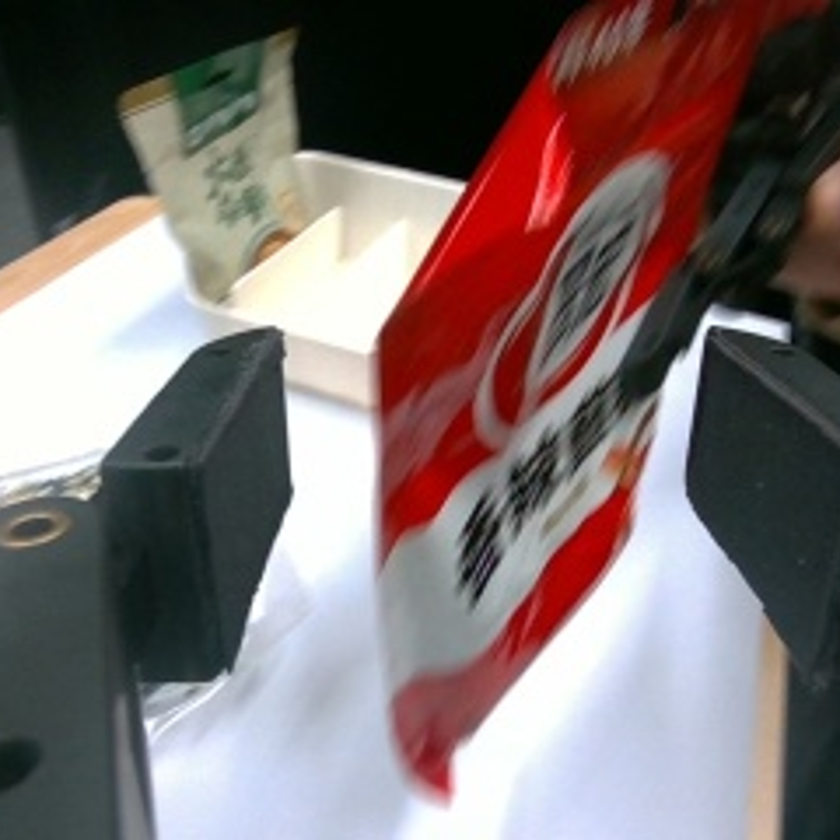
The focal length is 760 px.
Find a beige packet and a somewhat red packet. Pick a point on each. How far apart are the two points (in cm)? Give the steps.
Beige packet: pixel (211, 120), depth ≈ 42.5 cm
Somewhat red packet: pixel (512, 428), depth ≈ 18.7 cm
Difference in the image plane ≈ 22.5 cm
Depth difference = 42.5 - 18.7 = 23.8 cm
Straight-line distance = √(difference in the image plane² + depth difference²) = √(22.5² + 23.8²) = 32.8 cm
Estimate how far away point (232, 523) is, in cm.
8.5
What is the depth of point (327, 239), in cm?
51.4
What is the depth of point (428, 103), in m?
1.051
